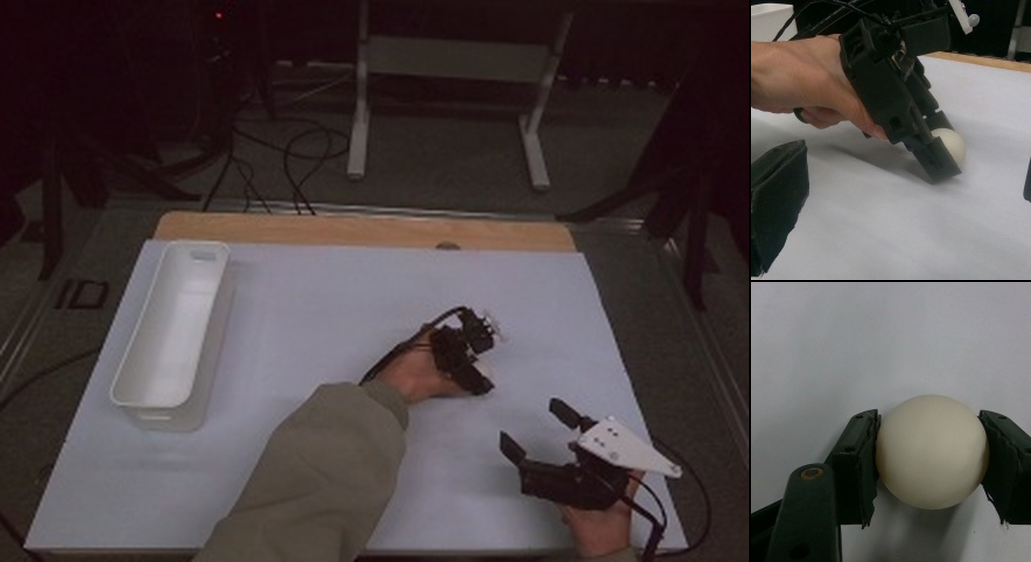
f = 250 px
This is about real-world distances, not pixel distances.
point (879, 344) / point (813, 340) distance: 3 cm
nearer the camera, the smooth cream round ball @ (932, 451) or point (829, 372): the smooth cream round ball @ (932, 451)
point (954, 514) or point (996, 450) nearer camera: point (996, 450)
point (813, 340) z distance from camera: 12 cm
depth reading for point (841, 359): 12 cm
